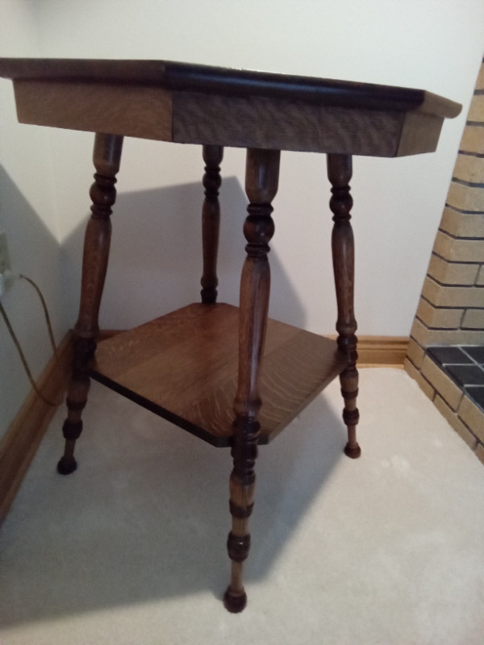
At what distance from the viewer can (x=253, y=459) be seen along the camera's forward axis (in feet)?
1.85

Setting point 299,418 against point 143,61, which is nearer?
point 143,61

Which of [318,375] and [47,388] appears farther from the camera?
[47,388]

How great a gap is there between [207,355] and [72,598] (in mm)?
410

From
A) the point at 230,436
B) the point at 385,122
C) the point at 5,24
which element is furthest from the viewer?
the point at 5,24

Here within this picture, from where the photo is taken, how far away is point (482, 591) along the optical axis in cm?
65

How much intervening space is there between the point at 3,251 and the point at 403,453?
851mm

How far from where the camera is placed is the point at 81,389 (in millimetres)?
731

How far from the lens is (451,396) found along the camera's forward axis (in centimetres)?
101

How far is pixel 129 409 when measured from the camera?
999mm

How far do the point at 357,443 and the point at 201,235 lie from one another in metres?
0.59

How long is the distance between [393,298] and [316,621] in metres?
0.81

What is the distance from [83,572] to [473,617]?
1.82 ft

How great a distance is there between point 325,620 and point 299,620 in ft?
0.12

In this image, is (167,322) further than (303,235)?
No

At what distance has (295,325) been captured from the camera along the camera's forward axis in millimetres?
1176

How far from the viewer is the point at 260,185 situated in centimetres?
50

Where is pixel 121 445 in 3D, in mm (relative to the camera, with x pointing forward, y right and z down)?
(886, -242, 247)

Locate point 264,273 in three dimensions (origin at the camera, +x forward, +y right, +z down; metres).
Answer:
(0.52, 0.03, -0.06)

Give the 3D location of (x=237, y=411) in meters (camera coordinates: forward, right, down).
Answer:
(0.56, -0.01, 0.11)

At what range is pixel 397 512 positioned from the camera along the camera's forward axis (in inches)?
30.5

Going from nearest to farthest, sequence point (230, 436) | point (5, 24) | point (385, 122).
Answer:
point (385, 122), point (230, 436), point (5, 24)

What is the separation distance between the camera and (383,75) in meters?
0.94
